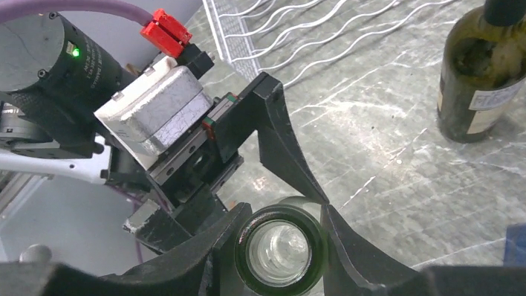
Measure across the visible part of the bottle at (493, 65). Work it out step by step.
Real size ≈ 7.4 cm
Endpoints: (447, 37), (522, 83)
Apparent size = sqrt((522 - 447)^2 + (83 - 37)^2) = 88 px
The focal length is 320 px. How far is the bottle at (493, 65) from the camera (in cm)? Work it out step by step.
Depth = focal length * real size / apparent size = 320 * 7.4 / 88 = 26.9 cm
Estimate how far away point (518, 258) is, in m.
0.381
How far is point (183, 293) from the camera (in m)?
0.060
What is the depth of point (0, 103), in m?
0.247
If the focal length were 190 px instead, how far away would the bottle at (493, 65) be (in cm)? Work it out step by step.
Depth = focal length * real size / apparent size = 190 * 7.4 / 88 = 16.0 cm
